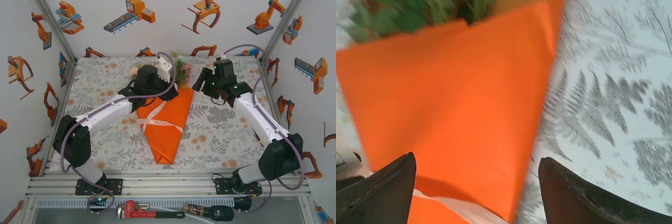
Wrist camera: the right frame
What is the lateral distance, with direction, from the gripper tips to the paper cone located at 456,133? Probably 0.027 meters to the left.
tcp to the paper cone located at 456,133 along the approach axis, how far 0.135 meters forward.
